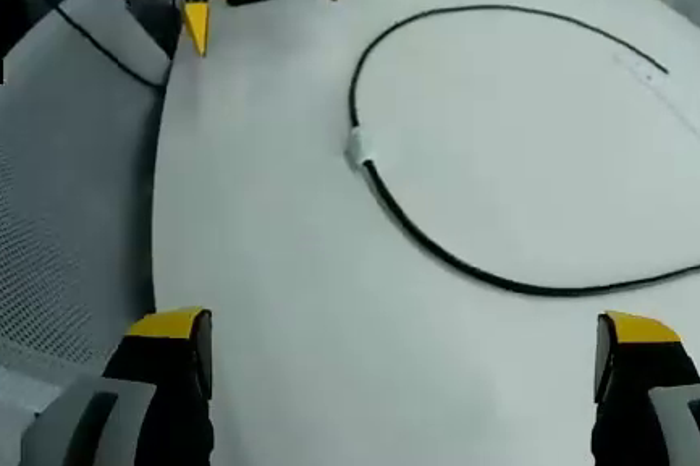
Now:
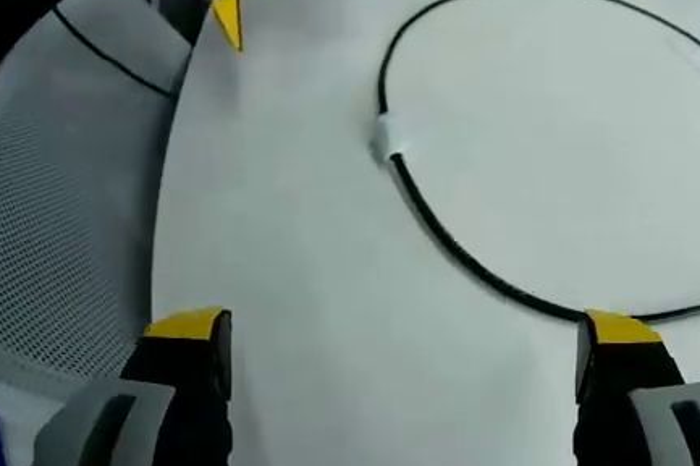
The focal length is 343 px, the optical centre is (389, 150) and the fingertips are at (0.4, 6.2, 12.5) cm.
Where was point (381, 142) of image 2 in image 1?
[355, 151]
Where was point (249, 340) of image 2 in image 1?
[232, 334]
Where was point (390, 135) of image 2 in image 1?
[362, 144]
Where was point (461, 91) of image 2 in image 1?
[425, 104]
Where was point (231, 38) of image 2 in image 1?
[199, 46]
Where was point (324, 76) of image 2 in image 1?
[297, 89]
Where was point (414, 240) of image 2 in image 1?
[388, 236]
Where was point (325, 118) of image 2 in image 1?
[302, 129]
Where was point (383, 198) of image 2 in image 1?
[358, 201]
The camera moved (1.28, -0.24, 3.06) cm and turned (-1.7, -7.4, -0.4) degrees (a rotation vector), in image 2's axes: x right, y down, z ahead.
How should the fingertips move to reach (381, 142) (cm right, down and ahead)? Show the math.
Same point in image 1: (355, 151)
Lens distortion: small
With the camera's turn undone = (355, 151) rotated by (1.7, 7.4, 0.4) degrees = (399, 141)
Shift in x = 399 - 381 = 18 px
Pixels from centre = 399 - 389 = 10 px
Depth = (focal length * move right - pixels from centre * move ahead) / shift = (343 * 1.28 - 10 * 3.06) / 18 = (439.04 - 30.6) / 18 = 408.44 / 18 = 22.7 cm
Right of the camera = (x - centre x) * depth / focal length = (381 - 389) * 22.7 / 343 = -0.5 cm
Down from the camera = (y - centre y) * depth / focal length = (142 - 150) * 22.7 / 343 = -0.5 cm
Offset = (right, down, depth) - fingertips = (-0.5, -0.5, 22.7) - (0.4, 6.2, 12.5) = (-0.9, -6.7, 10.2) cm
Between the fingers? no
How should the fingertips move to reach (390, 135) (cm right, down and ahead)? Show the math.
Same point in image 1: (362, 144)
Lens distortion: small
With the camera's turn undone = (362, 144) rotated by (1.7, 7.4, 0.4) degrees = (406, 134)
Shift in x = 406 - 390 = 16 px
Pixels from centre = 406 - 389 = 17 px
Depth = (focal length * move right - pixels from centre * move ahead) / shift = (343 * 1.28 - 17 * 3.06) / 16 = (439.04 - 52.02) / 16 = 387.02 / 16 = 24.2 cm
Right of the camera = (x - centre x) * depth / focal length = (390 - 389) * 24.2 / 343 = 0.1 cm
Down from the camera = (y - centre y) * depth / focal length = (135 - 150) * 24.2 / 343 = -1.1 cm
Offset = (right, down, depth) - fingertips = (0.1, -1.1, 24.2) - (0.4, 6.2, 12.5) = (-0.3, -7.3, 11.7) cm
Between the fingers? no
